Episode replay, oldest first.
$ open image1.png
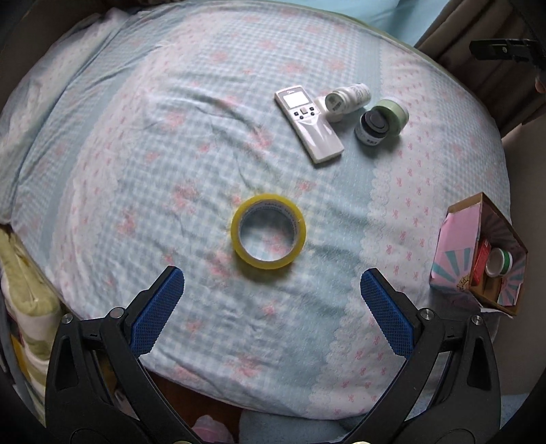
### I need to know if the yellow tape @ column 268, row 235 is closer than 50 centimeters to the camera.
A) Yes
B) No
A) Yes

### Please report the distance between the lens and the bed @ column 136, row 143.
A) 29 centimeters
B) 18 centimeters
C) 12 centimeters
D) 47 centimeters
A) 29 centimeters

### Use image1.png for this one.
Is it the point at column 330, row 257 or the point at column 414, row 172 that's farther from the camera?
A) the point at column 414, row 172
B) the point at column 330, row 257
A) the point at column 414, row 172

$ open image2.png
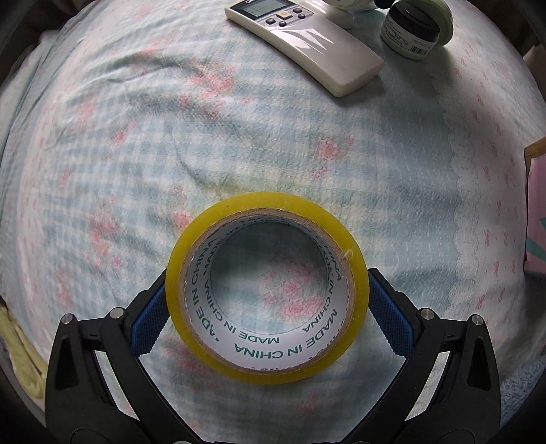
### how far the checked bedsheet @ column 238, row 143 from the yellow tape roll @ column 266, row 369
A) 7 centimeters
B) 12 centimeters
B) 12 centimeters

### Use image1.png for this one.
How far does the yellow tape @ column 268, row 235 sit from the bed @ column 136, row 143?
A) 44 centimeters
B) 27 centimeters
B) 27 centimeters

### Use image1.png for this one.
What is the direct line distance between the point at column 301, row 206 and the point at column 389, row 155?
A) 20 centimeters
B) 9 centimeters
A) 20 centimeters

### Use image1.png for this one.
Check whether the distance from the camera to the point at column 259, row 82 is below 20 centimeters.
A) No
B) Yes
A) No

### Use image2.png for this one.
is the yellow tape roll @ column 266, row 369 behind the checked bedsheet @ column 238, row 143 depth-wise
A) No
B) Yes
A) No

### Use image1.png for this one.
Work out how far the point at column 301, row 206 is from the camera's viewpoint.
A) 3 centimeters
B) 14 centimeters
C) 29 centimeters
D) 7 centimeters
C) 29 centimeters

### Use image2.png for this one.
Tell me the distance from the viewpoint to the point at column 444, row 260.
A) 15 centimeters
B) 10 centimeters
B) 10 centimeters

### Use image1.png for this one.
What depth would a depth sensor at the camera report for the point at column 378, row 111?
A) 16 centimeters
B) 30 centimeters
B) 30 centimeters

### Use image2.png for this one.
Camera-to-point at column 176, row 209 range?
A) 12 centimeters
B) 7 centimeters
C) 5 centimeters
A) 12 centimeters

